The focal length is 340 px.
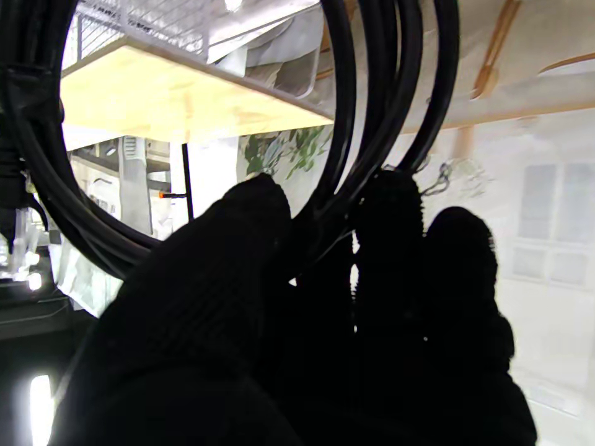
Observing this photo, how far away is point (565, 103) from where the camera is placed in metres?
0.409

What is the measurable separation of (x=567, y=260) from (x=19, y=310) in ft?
24.264

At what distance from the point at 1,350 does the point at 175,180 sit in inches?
219.15

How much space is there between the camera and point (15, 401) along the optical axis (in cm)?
440.7

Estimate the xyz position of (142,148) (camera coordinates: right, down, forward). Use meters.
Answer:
(-0.749, -0.357, 1.702)

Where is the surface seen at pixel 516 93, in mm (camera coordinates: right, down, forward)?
(304, -180, 456)

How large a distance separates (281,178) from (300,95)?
21.4cm

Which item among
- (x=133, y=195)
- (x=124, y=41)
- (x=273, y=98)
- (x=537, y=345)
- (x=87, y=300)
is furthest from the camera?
(x=87, y=300)

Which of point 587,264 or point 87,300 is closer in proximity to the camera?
point 587,264

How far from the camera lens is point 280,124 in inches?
18.03

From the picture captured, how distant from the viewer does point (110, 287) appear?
210.1cm

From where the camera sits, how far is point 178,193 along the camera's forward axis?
57.40 inches

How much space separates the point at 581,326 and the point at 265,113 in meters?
0.441

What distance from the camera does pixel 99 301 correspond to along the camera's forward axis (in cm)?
225.1

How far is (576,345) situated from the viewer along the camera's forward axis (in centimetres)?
36.3

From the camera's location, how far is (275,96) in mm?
344

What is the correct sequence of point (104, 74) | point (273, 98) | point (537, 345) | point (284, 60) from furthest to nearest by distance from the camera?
point (284, 60), point (537, 345), point (273, 98), point (104, 74)

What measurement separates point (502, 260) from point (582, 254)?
87mm

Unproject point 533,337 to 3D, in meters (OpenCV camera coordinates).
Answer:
(0.293, 0.143, 0.396)

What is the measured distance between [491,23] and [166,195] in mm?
1350

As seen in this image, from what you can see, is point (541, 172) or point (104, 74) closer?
point (104, 74)

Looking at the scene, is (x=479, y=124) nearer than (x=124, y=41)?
No

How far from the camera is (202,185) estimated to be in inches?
45.62
